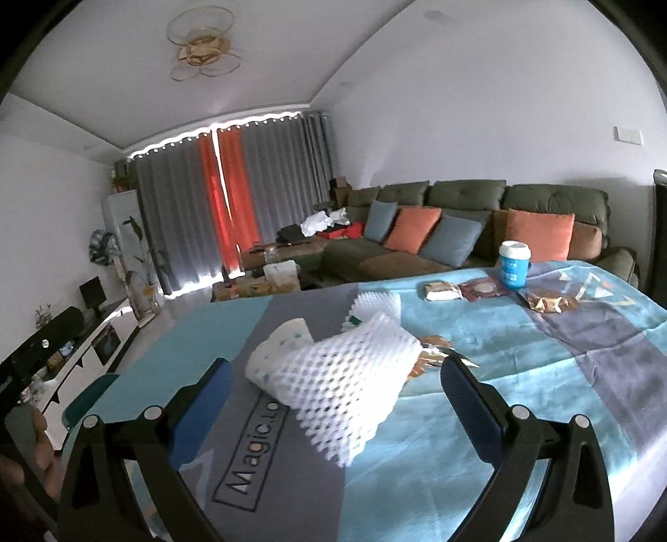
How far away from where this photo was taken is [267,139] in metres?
3.329

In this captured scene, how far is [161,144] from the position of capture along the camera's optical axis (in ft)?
8.931

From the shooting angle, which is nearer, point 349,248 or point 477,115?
point 477,115

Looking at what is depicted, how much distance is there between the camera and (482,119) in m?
1.363

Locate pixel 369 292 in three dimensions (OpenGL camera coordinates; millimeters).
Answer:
(60, -6, -461)

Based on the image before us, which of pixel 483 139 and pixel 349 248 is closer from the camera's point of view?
pixel 483 139

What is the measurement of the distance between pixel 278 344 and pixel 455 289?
30.2 centimetres

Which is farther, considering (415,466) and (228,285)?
(228,285)

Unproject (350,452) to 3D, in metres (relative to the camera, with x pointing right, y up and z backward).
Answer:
(0.010, -0.114, -0.154)

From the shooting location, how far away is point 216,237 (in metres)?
3.520

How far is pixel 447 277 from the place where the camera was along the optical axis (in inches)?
18.17

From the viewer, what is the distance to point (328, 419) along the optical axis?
0.550ft

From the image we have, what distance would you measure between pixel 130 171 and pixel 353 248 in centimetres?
356.1

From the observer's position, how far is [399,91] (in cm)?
201.2

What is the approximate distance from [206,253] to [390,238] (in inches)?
112.23

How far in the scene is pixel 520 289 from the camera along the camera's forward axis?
0.360m

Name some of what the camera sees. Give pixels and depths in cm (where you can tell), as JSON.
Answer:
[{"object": "gold wrapper", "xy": [433, 355], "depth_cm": 22.6}, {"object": "white foam net", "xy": [345, 375]}, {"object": "flattened dotted paper cup", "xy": [283, 346]}, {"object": "white lid", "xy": [515, 247], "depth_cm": 35.7}]

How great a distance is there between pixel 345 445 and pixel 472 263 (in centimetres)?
147.9
